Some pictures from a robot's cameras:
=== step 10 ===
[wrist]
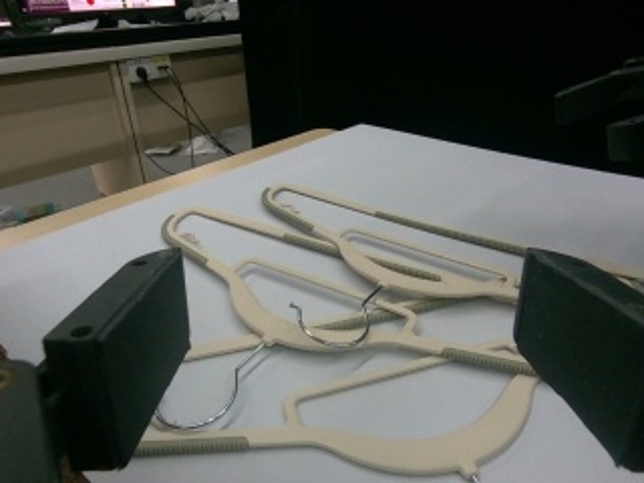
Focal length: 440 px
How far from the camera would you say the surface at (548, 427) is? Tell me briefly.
About 0.235 m.

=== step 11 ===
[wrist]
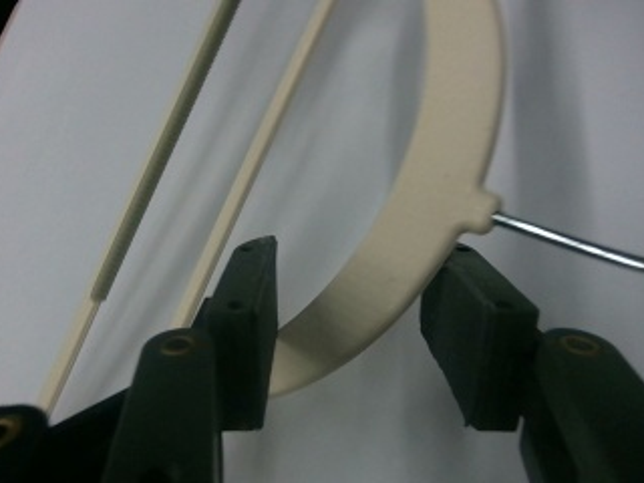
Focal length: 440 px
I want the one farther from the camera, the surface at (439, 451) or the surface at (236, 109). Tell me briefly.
the surface at (236, 109)

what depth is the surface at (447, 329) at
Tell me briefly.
Roughly 0.086 m.

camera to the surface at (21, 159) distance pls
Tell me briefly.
0.299 m or so.

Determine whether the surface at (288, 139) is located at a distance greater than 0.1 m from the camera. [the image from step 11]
yep

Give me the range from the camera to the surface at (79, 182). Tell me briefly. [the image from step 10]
I'd say 2.096 m.

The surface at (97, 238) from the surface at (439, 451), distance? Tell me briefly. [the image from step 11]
It's about 0.192 m.

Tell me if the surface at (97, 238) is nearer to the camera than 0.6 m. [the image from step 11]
yep

